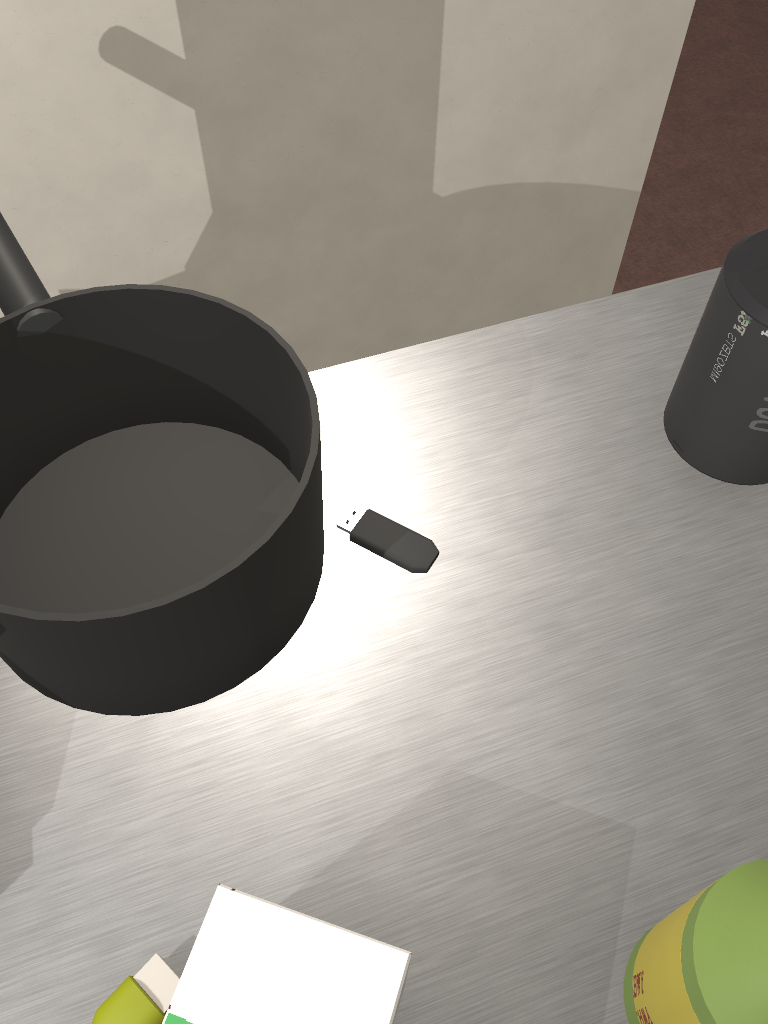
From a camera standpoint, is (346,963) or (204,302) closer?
(346,963)

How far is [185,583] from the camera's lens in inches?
17.05

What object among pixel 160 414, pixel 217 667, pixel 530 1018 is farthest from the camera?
pixel 160 414

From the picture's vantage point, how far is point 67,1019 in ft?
1.102

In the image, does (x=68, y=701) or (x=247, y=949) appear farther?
(x=68, y=701)

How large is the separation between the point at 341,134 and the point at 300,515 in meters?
0.546

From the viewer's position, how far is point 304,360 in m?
1.006

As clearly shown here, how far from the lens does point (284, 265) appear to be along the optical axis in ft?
2.920

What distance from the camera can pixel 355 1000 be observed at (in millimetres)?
269

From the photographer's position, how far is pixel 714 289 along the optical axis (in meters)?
0.420

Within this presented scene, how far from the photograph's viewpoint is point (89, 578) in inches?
17.09

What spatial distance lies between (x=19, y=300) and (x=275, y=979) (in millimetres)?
299

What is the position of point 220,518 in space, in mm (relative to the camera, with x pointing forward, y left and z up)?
(454, 81, -3)

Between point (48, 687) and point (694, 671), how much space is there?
0.283m

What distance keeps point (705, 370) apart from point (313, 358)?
62.7 cm

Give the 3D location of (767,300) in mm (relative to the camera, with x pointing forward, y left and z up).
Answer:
(391, -163, 90)

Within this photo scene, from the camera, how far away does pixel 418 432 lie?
0.490 metres

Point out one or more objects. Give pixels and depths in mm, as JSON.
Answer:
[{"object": "pot", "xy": [149, 492], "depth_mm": 462}]
